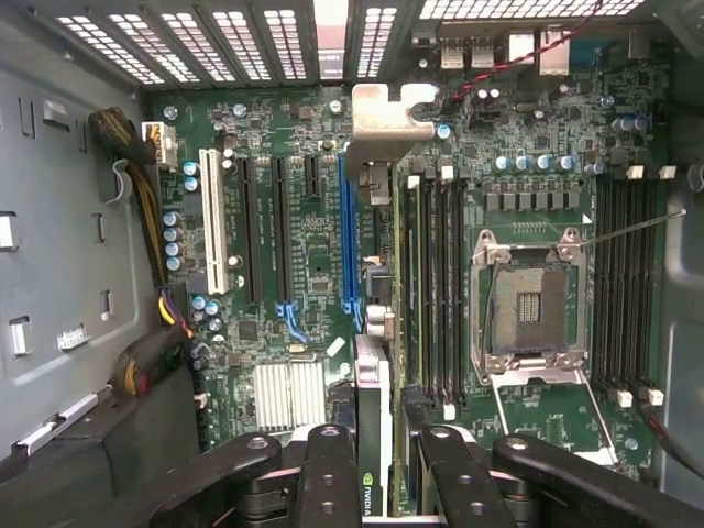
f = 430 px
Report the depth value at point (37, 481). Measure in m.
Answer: Point (37, 481) sits 0.15 meters from the camera.
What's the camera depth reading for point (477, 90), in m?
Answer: Point (477, 90) appears at a camera distance of 0.26 meters.
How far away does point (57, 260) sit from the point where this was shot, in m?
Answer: The range from the camera to point (57, 260) is 0.18 meters.
